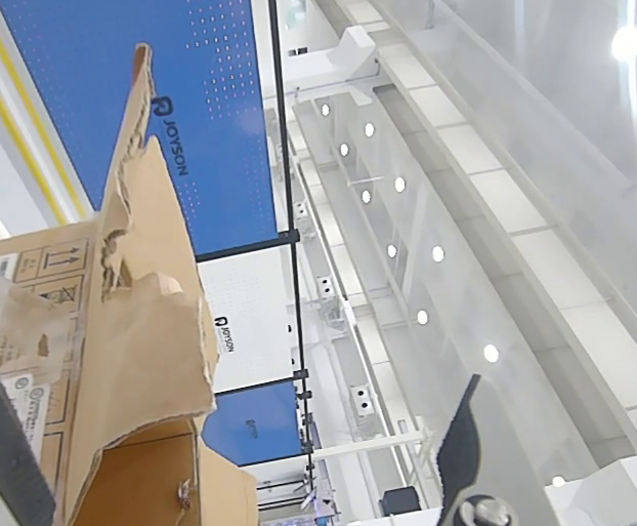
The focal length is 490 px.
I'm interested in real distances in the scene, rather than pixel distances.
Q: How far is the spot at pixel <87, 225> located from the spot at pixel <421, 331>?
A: roughly 24.4 ft
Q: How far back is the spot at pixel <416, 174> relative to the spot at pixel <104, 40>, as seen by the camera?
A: Around 19.4 ft deeper.
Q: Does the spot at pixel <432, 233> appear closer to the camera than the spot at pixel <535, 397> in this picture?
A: No
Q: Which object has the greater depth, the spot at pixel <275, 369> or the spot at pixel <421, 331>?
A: The spot at pixel <421, 331> is farther.
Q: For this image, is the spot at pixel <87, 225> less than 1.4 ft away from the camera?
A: Yes
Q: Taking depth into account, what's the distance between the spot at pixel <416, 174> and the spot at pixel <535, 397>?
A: Around 11.9 ft, point to point.
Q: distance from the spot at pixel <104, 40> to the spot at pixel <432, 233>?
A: My estimate is 20.0 ft.
